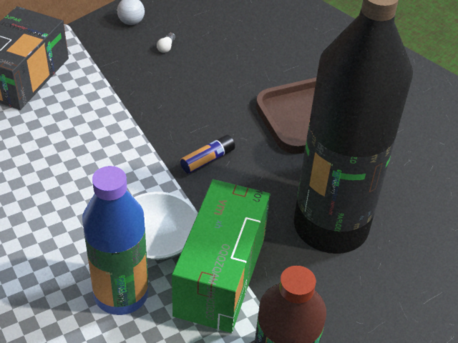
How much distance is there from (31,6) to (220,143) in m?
0.661

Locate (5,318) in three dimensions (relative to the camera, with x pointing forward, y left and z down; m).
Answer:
(0.785, 0.228, 0.150)

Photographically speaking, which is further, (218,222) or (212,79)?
(212,79)

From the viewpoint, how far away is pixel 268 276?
2.749 feet

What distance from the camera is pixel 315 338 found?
680mm

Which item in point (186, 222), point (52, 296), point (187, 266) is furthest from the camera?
point (186, 222)

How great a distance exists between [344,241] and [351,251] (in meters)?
0.024

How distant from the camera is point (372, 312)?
812 millimetres

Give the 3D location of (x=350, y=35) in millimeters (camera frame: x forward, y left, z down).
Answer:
(690, -109, -122)

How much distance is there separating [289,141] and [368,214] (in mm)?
174

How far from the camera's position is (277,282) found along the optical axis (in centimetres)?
83.3

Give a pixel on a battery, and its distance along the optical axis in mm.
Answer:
(207,153), 935 mm

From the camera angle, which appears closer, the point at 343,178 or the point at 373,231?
the point at 343,178

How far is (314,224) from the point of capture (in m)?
0.840

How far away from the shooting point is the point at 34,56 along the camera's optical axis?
0.987 m

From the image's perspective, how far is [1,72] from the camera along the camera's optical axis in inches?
37.79

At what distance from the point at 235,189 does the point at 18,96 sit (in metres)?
0.340

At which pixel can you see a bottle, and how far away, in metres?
[116,244], 0.707 metres

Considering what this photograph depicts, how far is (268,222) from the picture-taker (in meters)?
0.890
